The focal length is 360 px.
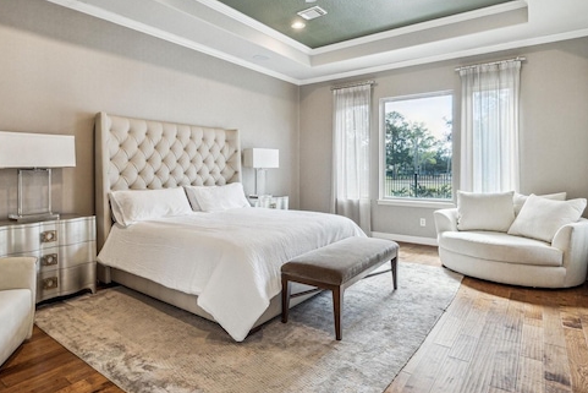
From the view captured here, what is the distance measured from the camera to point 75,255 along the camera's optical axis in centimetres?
311

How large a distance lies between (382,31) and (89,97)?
383 cm

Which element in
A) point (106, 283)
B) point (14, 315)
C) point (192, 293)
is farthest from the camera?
point (106, 283)

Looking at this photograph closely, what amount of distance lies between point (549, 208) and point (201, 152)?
4052 mm

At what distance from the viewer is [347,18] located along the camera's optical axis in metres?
4.49

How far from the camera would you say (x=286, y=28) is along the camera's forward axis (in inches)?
187

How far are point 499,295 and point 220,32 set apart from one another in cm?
407

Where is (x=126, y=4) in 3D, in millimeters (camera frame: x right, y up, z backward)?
(-1659, 1897, -3338)

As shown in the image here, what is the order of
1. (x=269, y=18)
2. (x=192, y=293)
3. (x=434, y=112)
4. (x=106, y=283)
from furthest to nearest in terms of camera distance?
(x=434, y=112) > (x=269, y=18) > (x=106, y=283) > (x=192, y=293)

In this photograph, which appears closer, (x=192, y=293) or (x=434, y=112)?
(x=192, y=293)

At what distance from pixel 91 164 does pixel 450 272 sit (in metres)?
4.15

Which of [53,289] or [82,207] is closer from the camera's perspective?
[53,289]

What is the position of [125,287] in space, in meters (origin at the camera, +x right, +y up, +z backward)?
(-1.71, -0.91, -3.50)

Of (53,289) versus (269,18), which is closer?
(53,289)

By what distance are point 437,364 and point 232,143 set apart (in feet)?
12.3

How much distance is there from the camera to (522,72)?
4788mm

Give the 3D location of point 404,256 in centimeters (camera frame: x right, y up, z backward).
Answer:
(145, -79, -498)

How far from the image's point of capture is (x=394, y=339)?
103 inches

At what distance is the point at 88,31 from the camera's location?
3.45m

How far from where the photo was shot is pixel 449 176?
18.0 ft

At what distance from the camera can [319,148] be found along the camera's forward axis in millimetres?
6531

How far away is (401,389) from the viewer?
2.05 m

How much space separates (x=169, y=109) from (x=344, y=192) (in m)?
3.22
